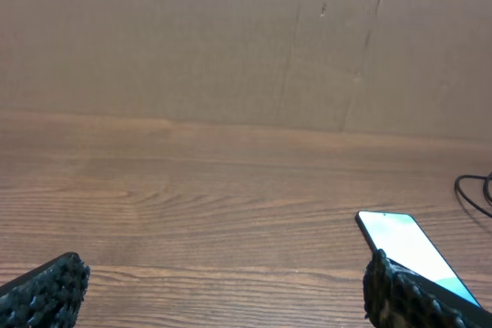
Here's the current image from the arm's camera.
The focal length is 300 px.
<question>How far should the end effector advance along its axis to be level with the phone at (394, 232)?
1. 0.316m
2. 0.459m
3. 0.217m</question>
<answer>3</answer>
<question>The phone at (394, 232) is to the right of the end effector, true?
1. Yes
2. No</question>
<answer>1</answer>
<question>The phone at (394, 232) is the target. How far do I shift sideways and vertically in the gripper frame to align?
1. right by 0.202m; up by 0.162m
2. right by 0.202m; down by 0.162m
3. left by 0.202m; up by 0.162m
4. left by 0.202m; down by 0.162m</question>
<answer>2</answer>
